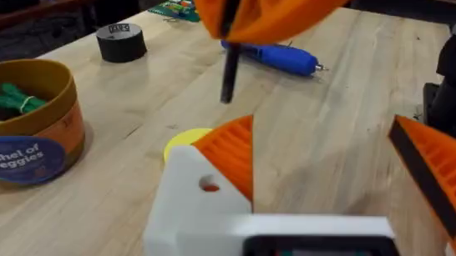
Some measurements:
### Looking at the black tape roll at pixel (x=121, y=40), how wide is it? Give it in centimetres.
I'd estimate 8.3 centimetres.

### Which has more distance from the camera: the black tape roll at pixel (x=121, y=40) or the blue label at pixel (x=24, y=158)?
The black tape roll sits farther back.

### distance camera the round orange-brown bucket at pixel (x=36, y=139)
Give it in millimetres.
Looks like 309 millimetres.

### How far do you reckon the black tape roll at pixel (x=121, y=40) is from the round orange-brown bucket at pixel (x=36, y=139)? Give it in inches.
They're about 12.1 inches apart.

